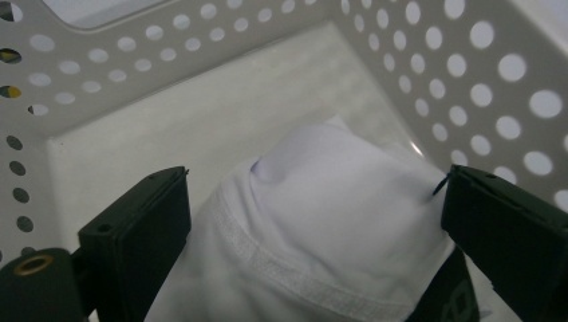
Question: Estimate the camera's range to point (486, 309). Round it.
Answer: 0.12 m

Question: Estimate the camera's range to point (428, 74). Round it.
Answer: 0.13 m

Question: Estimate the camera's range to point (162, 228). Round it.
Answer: 0.08 m

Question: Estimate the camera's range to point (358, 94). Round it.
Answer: 0.17 m

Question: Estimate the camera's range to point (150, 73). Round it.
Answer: 0.16 m

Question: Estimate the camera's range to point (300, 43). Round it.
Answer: 0.18 m

